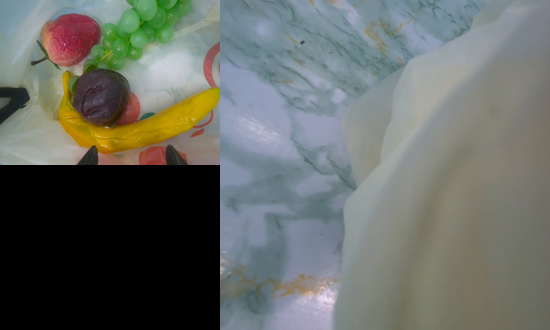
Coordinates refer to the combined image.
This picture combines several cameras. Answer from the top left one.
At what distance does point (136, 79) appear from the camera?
5.64 inches

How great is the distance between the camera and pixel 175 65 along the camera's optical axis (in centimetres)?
13.0

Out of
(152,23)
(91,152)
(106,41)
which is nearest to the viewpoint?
(91,152)

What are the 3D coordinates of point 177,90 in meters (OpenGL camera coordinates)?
(0.083, -0.009, -0.126)

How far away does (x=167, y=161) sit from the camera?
0.08m

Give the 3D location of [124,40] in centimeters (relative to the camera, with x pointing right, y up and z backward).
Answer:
(1.7, 4.3, -12.5)

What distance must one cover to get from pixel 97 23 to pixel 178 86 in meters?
0.14

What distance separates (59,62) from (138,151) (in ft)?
0.43

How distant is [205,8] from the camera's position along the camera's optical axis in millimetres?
126

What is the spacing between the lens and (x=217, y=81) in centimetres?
11.3

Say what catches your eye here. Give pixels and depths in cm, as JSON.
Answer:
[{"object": "yellow banana", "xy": [135, 130], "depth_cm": 11.0}, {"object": "translucent pale-yellow plastic bag", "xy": [161, 72], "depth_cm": 13.4}]

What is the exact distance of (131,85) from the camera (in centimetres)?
14.4

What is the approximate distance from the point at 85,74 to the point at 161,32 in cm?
8.8

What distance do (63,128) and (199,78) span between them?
0.556ft

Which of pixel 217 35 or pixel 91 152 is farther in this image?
pixel 217 35

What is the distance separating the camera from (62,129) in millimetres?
142

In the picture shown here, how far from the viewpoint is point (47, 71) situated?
18.3cm

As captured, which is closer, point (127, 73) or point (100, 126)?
point (100, 126)
